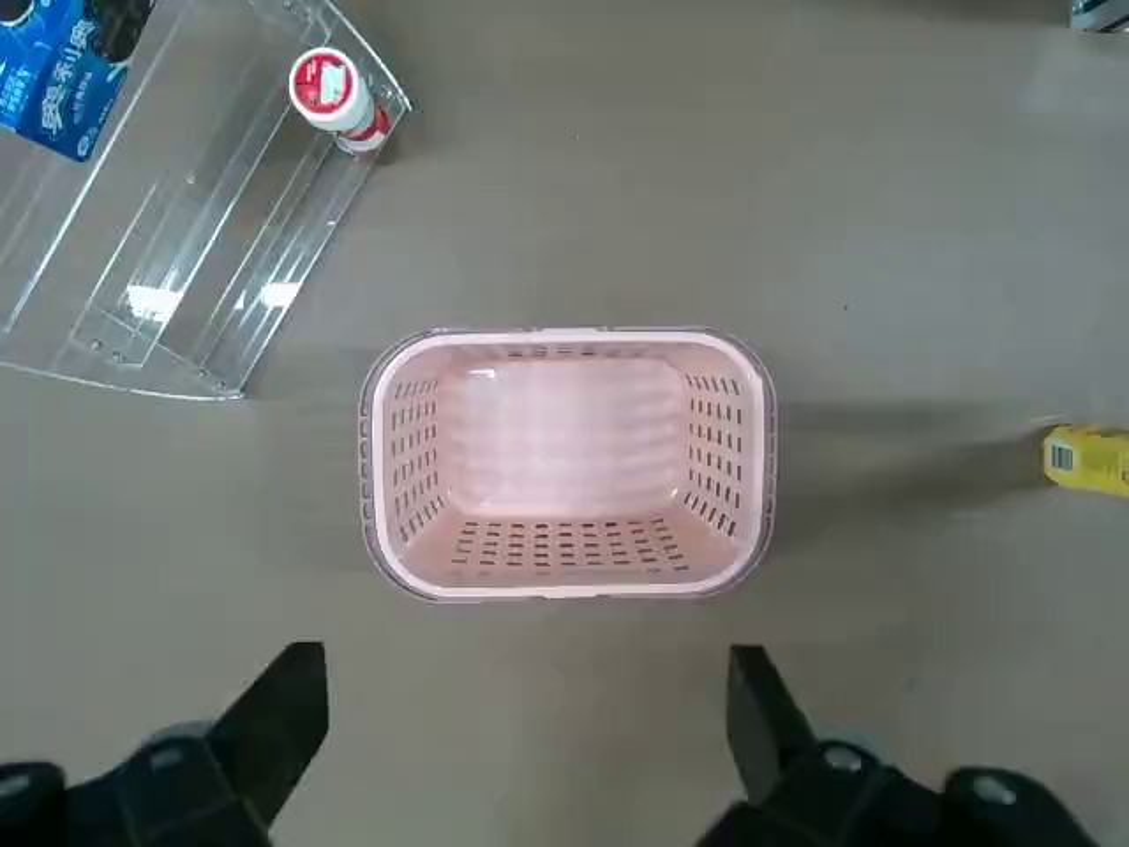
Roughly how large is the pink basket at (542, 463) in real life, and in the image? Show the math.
True size ≈ 29.7 cm
Opposite edges: (362, 467), (773, 460)
Apparent size = √((773 - 362)² + (467 - 460)²) = 411 px
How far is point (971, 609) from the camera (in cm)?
70.6
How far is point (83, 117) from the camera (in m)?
0.414
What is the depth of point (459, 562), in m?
0.559
